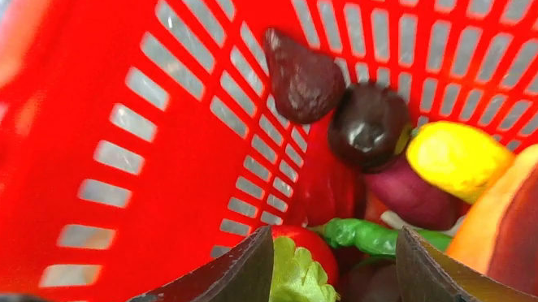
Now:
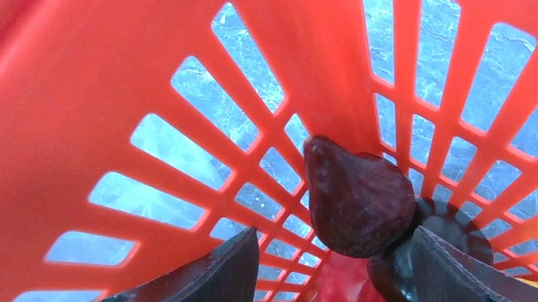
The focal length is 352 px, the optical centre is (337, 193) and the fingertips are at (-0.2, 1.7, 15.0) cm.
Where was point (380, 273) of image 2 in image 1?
[337, 144]
